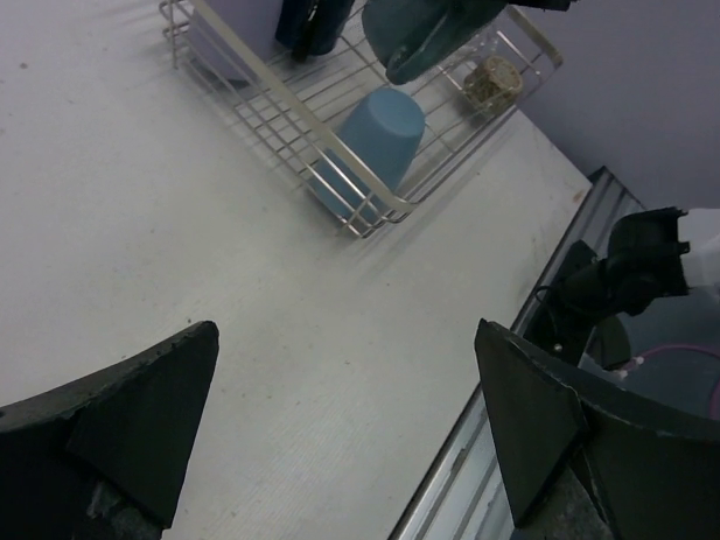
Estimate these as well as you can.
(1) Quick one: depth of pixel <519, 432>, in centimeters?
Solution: 11.5 cm
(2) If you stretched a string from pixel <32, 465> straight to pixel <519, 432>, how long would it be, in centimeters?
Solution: 10.3 cm
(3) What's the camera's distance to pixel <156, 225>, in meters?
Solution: 0.380 m
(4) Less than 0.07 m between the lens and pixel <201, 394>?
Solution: no
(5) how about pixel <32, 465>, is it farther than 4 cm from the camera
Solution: yes
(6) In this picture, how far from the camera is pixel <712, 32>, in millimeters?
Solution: 559 mm
